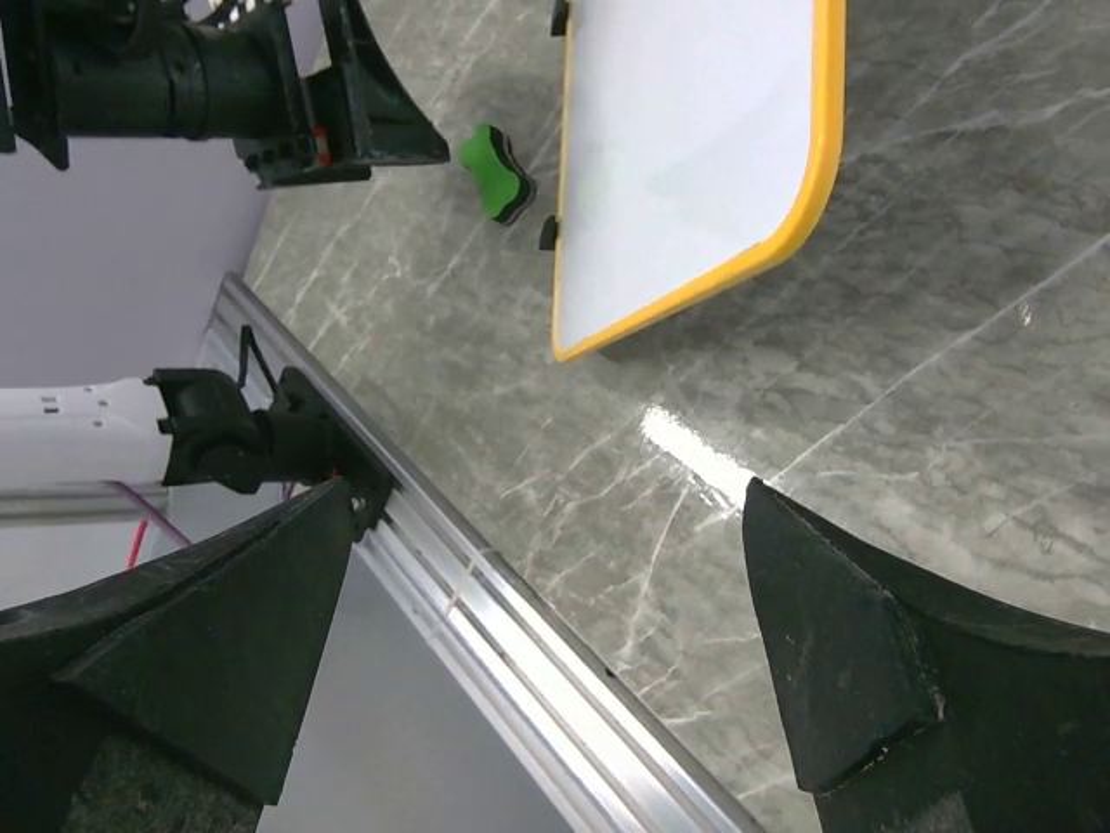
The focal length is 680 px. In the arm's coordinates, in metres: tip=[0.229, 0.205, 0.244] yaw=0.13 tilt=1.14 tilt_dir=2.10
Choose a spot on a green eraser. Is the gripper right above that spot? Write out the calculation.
Green eraser: pixel (507, 190)
Going straight down, the gripper lands at: (873, 495)
Error right in the picture ≈ -0.225 m
Error up in the picture ≈ 0.210 m
Picture right, in the arm's axes = (cos(yaw), sin(yaw)) = (cos(0.13), sin(0.13)) = (0.992, 0.130)
Picture up, in the arm's axes = (-sin(yaw), cos(yaw)) = (-0.130, 0.992)
Move = error right * picture right + error up * picture up = -0.225 * (0.992, 0.130) + 0.210 * (-0.130, 0.992) = (-0.251, 0.179) m
New position = tip + move = (0.229, 0.205) + (-0.251, 0.179) = (-0.022, 0.384) m
Length of the move = sqrt((-0.251)^2 + 0.179^2) = 0.308 m
Lined up (within 0.02 m)? 0.308 >= 0.02, so no
